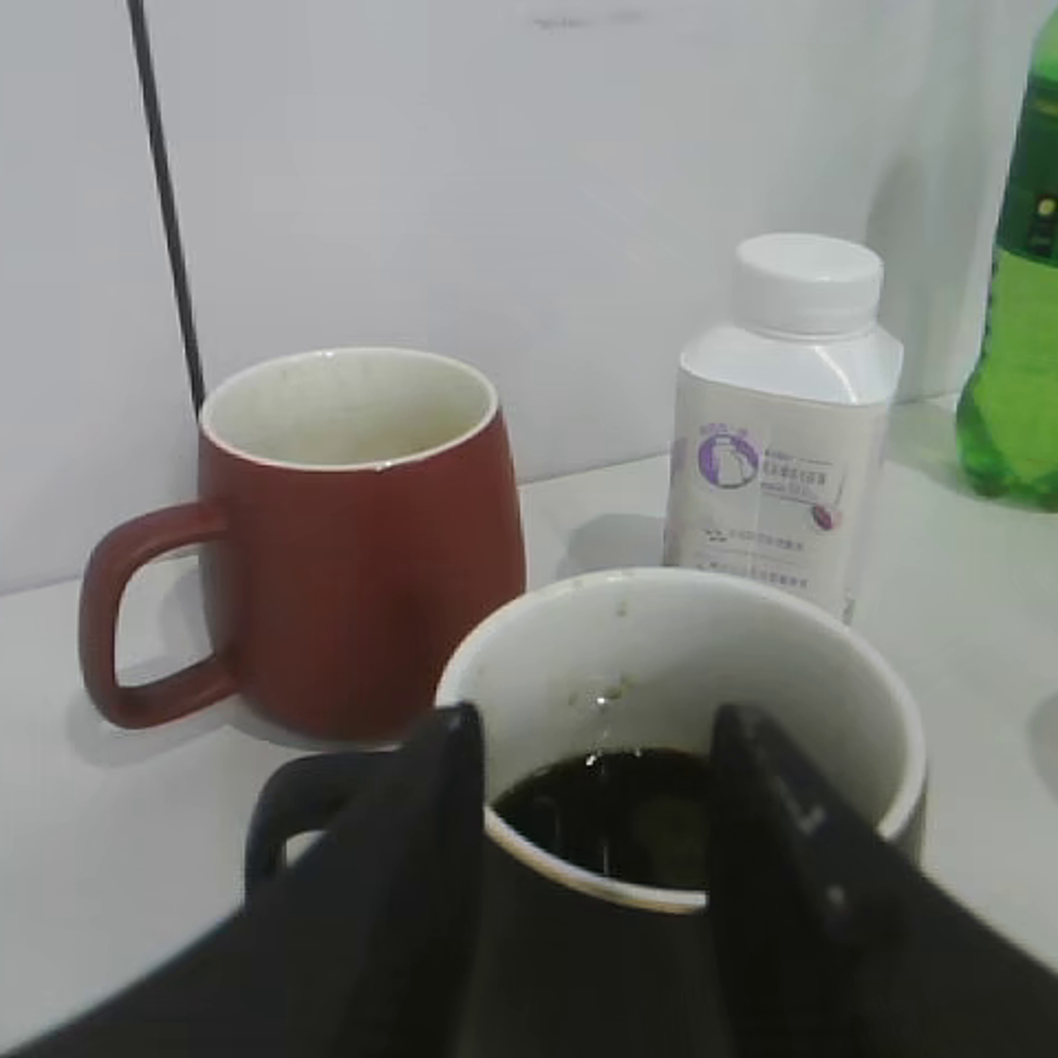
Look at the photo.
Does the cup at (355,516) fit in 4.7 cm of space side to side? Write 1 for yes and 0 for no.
0
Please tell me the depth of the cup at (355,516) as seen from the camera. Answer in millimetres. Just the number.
258
